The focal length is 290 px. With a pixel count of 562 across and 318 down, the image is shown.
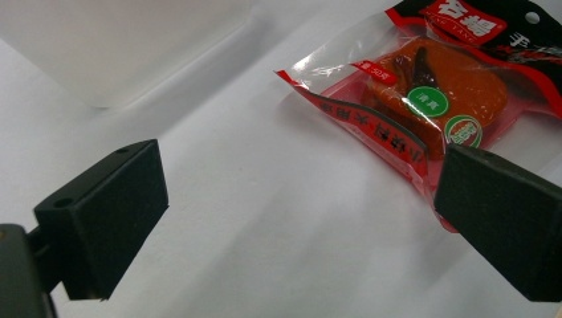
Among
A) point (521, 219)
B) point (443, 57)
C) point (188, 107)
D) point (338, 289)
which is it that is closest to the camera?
point (521, 219)

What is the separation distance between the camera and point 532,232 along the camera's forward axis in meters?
0.063

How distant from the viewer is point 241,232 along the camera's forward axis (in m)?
0.135

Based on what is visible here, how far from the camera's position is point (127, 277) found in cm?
13.2

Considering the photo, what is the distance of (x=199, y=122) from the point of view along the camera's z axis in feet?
0.560

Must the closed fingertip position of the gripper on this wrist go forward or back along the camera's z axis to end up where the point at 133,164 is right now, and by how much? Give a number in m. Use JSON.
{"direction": "back", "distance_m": 0.037}

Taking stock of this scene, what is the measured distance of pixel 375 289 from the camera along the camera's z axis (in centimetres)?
11.6

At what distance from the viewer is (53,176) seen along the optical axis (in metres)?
0.166

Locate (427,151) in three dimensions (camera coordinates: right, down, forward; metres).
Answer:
(0.061, -0.003, 0.119)

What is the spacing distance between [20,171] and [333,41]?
0.205 metres

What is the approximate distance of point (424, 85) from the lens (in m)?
0.130

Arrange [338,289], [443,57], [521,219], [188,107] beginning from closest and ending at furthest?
[521,219]
[338,289]
[443,57]
[188,107]

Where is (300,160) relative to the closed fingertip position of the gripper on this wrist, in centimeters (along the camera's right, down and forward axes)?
(0.0, -0.1, 3.8)

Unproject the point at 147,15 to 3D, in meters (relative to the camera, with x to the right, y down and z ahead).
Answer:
(-0.073, -0.079, 0.156)

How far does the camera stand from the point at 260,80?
181 millimetres

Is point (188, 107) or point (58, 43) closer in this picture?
point (58, 43)

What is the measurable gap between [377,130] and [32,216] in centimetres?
18.6

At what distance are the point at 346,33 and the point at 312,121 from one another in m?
0.064

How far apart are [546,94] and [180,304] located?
18.7cm

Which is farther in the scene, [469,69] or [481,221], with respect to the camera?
[469,69]

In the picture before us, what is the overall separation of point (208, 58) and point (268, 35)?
0.146 ft

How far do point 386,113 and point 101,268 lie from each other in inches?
4.69

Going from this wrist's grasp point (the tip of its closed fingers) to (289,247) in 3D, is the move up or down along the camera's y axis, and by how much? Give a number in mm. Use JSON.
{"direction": "down", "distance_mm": 38}

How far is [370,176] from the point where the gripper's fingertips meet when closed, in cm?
4.5

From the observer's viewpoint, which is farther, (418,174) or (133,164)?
(418,174)

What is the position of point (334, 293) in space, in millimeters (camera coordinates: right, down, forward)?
(22, 55, 118)

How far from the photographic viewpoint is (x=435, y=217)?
0.127 m
